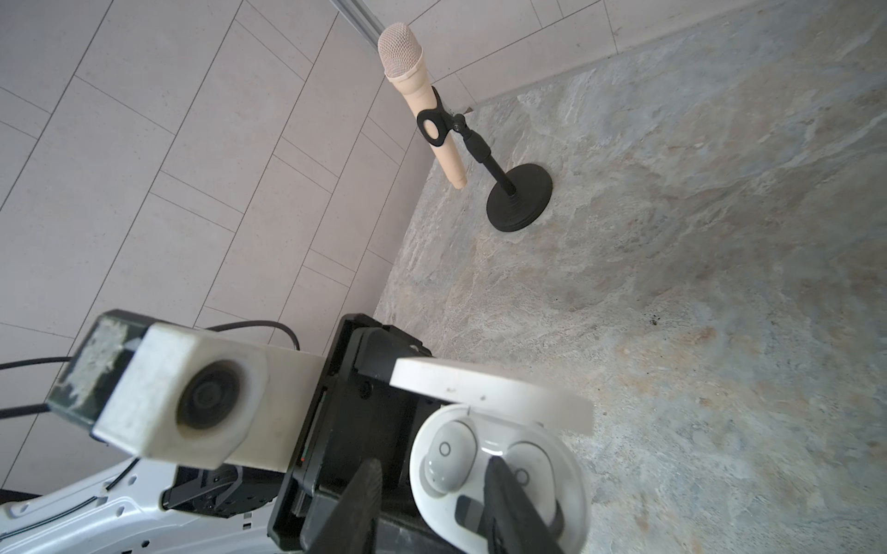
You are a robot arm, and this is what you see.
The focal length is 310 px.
Sweeping a ruler's edge top-to-bottom across the picture, which object does it meet first, the white earbud at pixel 451,454 or the microphone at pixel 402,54?
the microphone
Would the camera flash's light be weaker by the time it reached the white earbud at pixel 451,454 than at the microphone?
no
Scanning the photo from top to bottom, which of the microphone or the white earbud at pixel 451,454 would you reach last?
the white earbud
